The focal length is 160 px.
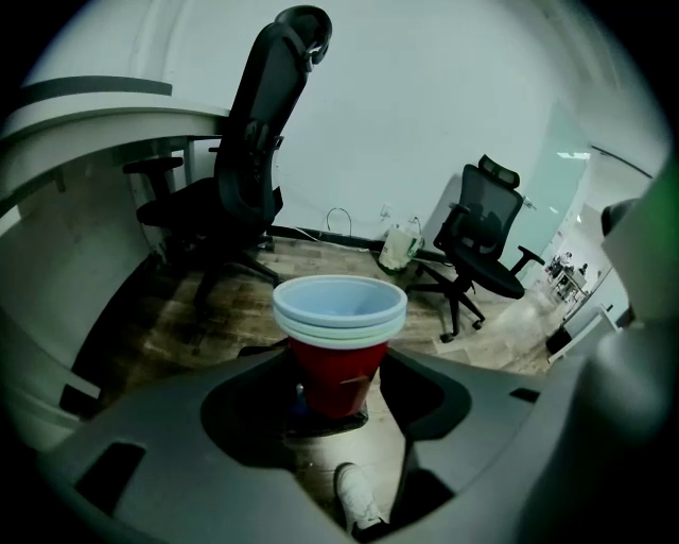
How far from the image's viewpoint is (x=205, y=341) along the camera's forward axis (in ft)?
1.665

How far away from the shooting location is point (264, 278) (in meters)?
0.841

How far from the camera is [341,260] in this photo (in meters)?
1.143

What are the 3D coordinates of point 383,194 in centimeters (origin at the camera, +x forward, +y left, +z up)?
(106.1, -31.6, 54.5)

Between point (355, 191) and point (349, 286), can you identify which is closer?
point (349, 286)

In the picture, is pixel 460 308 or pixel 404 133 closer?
pixel 404 133

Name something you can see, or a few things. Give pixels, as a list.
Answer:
- wooden floor (179, 319)
- white shoe (357, 498)

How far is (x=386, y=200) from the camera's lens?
1.090 metres

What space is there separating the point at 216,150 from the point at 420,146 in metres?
1.136

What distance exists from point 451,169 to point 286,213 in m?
1.265

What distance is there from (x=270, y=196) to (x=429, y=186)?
110.7 centimetres

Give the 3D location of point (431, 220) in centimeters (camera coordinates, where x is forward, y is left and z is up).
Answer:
(121.3, -77.5, 42.8)

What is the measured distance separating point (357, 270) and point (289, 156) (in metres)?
0.851

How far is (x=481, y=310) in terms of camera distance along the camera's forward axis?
42.97 inches

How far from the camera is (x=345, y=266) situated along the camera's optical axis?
110.6 centimetres

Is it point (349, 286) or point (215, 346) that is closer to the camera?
point (349, 286)

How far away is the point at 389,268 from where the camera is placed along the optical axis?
1.124 m

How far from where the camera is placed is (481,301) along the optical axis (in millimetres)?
1197
